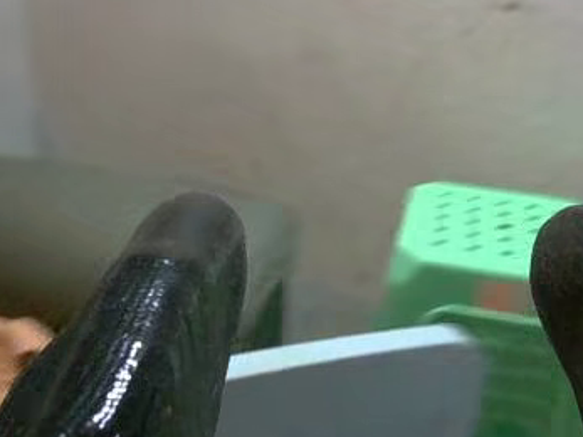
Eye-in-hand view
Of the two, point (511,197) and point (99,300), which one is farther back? It's point (511,197).
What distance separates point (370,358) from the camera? I'd estimate 51.9 centimetres.
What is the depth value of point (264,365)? Around 49.6 centimetres.
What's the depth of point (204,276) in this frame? Around 7.6 centimetres.
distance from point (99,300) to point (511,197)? About 92.6 centimetres.
